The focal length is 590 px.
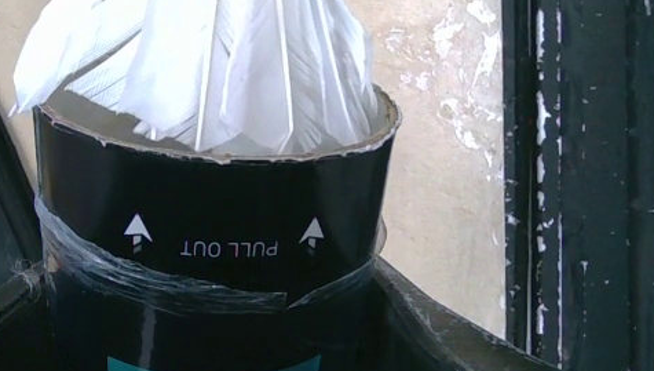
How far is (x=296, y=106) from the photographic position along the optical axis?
0.09 metres

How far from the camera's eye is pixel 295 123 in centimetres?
8.7

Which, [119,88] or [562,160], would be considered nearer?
[119,88]

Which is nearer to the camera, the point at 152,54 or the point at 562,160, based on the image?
the point at 152,54

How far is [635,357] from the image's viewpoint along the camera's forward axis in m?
0.29

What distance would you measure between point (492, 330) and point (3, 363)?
0.842 feet

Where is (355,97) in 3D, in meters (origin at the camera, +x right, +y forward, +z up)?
(0.004, 0.091, 0.013)

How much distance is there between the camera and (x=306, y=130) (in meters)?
0.09

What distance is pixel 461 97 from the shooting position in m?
0.30

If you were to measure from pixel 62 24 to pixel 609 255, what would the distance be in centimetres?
27.3

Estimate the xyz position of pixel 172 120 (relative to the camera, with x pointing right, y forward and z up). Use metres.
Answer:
(-0.023, 0.084, 0.009)

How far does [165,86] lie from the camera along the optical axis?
85 millimetres

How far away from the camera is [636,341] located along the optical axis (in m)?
0.29

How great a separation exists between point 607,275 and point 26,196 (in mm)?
293

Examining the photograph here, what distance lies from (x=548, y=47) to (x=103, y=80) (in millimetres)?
260

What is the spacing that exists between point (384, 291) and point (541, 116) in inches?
8.51

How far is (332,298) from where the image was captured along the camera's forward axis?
9.6 cm

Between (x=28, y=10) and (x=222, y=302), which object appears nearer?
(x=222, y=302)

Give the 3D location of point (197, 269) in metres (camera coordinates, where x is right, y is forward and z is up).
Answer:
(-0.019, 0.084, -0.012)

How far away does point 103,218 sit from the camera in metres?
0.08
